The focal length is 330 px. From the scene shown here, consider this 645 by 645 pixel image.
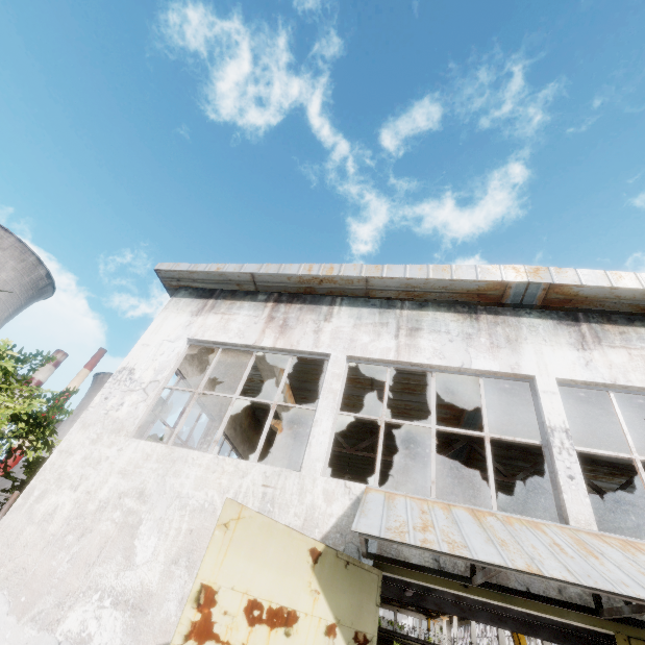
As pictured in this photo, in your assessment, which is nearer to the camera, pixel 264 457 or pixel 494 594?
pixel 494 594

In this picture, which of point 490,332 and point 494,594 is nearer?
point 494,594

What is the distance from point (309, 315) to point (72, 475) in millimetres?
5799

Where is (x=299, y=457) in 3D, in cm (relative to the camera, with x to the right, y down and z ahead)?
(-94, 548, 1347)

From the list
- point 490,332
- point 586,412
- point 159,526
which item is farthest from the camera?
point 586,412

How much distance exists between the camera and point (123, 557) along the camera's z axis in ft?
17.1

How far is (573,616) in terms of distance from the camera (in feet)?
13.8

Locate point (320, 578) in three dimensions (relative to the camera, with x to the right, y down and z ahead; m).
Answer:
(-0.03, 3.02, 3.92)

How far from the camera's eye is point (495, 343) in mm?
7205

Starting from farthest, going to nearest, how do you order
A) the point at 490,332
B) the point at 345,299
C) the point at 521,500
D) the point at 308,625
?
the point at 521,500
the point at 345,299
the point at 490,332
the point at 308,625

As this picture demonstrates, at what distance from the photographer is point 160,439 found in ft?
74.4

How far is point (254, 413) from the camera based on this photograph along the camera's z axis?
1527cm

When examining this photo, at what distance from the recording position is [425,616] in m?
57.2

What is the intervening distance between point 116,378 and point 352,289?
20.0ft

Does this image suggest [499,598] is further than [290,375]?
No

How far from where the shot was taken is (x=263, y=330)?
8.27 m

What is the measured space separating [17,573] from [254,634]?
4.75 meters

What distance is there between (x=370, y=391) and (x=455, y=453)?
5542mm

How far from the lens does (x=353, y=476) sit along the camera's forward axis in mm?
18946

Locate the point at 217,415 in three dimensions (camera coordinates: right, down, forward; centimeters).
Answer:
(-383, 337, 1207)

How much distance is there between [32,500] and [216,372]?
20.1ft

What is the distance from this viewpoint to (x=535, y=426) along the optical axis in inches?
451

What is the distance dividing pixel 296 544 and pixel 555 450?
179 inches
